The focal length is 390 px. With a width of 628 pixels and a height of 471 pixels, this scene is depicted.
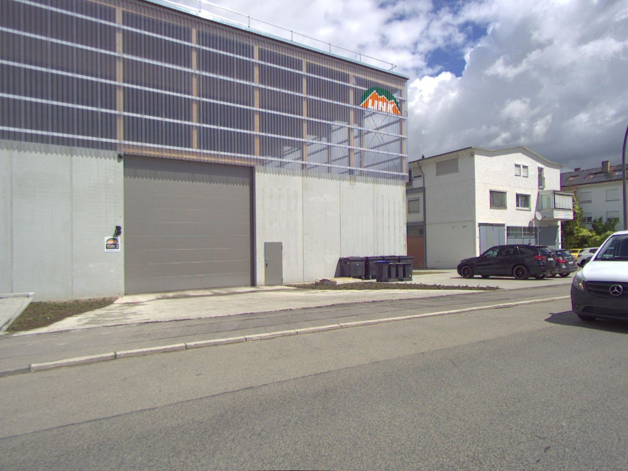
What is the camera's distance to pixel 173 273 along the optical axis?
17.8 m

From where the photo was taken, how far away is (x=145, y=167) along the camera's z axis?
1723 cm

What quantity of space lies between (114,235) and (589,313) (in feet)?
53.9

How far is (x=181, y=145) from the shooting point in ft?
58.2

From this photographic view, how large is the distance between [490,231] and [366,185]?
1526 cm

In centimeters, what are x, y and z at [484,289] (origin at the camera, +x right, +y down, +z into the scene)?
(550, 170, 1280)

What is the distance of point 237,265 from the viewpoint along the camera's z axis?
19.6 m

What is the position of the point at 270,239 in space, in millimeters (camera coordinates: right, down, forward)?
(-2325, 207, 20384)

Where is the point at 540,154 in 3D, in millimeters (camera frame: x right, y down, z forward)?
(21701, -7484, 38388)

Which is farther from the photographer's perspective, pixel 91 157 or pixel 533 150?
pixel 533 150

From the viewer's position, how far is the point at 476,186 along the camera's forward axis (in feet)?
107

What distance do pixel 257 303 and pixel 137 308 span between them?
339cm

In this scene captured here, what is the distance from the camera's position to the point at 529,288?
13.2 m

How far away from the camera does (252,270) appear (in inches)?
787

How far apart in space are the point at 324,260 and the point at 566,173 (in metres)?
54.0

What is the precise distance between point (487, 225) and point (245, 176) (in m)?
22.7

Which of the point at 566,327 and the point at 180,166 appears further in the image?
the point at 180,166

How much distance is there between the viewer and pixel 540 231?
38.4 m

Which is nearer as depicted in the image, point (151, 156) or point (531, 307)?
point (531, 307)

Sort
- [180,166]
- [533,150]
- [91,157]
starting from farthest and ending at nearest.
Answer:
[533,150] → [180,166] → [91,157]

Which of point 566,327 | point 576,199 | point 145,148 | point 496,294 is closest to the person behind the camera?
point 566,327

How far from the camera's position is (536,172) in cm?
3898

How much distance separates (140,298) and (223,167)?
7.45 m
